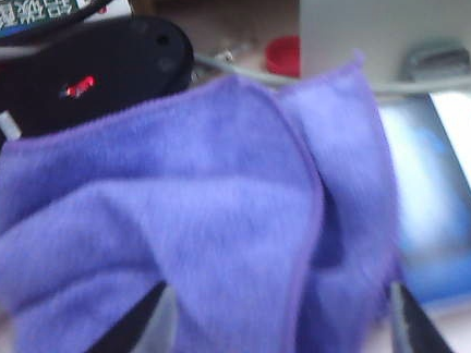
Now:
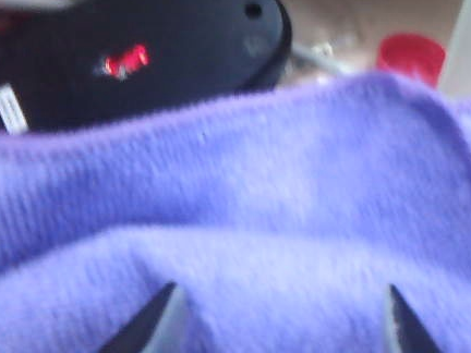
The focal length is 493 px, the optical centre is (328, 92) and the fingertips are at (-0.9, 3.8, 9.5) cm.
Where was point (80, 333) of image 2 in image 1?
[74, 242]
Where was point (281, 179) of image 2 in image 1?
[189, 146]
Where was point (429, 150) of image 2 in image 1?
[265, 118]
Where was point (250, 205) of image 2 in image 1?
[171, 163]
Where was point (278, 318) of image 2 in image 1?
[184, 218]
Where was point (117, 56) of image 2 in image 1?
[74, 82]
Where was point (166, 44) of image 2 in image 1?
[104, 70]
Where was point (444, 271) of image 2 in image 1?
[280, 182]
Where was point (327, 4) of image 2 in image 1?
[230, 20]
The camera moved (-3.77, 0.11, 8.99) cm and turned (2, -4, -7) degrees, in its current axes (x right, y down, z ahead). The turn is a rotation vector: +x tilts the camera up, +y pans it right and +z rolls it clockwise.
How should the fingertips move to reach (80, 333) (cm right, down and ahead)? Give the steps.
In image 1: (74, 242)
Lens distortion: small
Corrected for the turn = (74, 242) rotated by (-2, 4, 7) degrees = (97, 226)
Shift in y = 226 - 333 = -107 px
Pixels from centre = 226 - 92 = 134 px
Depth = (focal length * move down - pixels from centre * move ahead) / shift = (493 * 0.11 - 134 * 8.99) / (-107) = (54.23 - 1204.66) / (-107) = -1150.43 / (-107) = 10.8 cm
Right of the camera = (x - centre x) * depth / focal length = (80 - 328) * 10.8 / 493 = -5.4 cm
Down from the camera = (y - centre y) * depth / focal length = (333 - 92) * 10.8 / 493 = 5.3 cm
From the fingertips = (right, down, depth) - fingertips = (-5.4, 5.3, 10.8) - (-0.9, 3.8, 9.5) = (-4.5, 1.5, 1.3) cm
Is that point where the fingertips would close? no
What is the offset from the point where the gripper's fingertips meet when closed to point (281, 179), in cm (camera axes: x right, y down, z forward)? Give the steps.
In image 1: (189, 146)
Lens distortion: small
Corrected for the turn = (189, 146) rotated by (-2, 4, 7) degrees = (218, 147)
Shift in x = 218 - 281 = -63 px
Pixels from centre = 218 - 328 = -110 px
Depth = (focal length * move right - pixels from centre * move ahead) / shift = (493 * (-3.77) - (-110) * 8.99) / (-63) = (-1858.61 - (-988.9)) / (-63) = -869.71 / (-63) = 13.8 cm
Right of the camera = (x - centre x) * depth / focal length = (281 - 328) * 13.8 / 493 = -1.3 cm
Down from the camera = (y - centre y) * depth / focal length = (179 - 92) * 13.8 / 493 = 2.4 cm
From the fingertips = (right, down, depth) - fingertips = (-1.3, 2.4, 13.8) - (-0.9, 3.8, 9.5) = (-0.4, -1.4, 4.3) cm
Is that point where the fingertips would close? no
